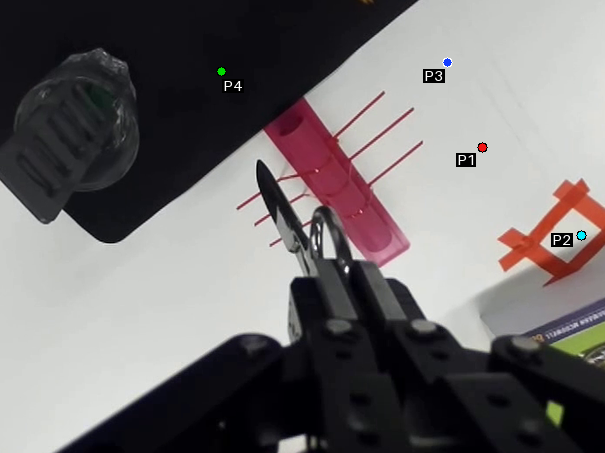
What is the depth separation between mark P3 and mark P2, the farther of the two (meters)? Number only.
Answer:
0.121
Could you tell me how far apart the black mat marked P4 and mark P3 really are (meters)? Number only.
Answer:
0.195
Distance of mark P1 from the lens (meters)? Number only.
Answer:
0.583
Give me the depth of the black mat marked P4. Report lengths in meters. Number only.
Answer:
0.495
